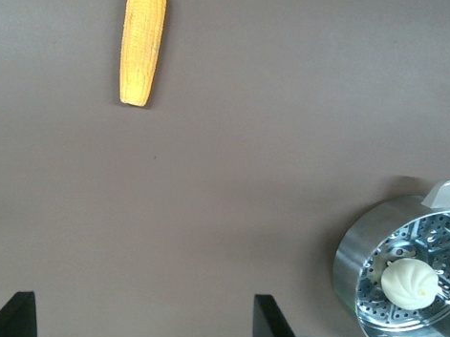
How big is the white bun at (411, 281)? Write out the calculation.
Physical span ≈ 7.8 cm
Edges: (391, 302), (428, 265)
Apparent span = √((428 - 391)² + (302 - 265)²) = 52 px
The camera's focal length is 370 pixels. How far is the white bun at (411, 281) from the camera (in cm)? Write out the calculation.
Depth = focal length × physical span / apparent span = 370 × 7.8 / 52 = 55.5 cm
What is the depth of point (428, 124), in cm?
54.4
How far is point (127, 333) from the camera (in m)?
0.615
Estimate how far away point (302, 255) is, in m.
0.587
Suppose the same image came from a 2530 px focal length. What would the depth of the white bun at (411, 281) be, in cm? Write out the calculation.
Depth = focal length × physical span / apparent span = 2530 × 7.8 / 52 = 379.5 cm
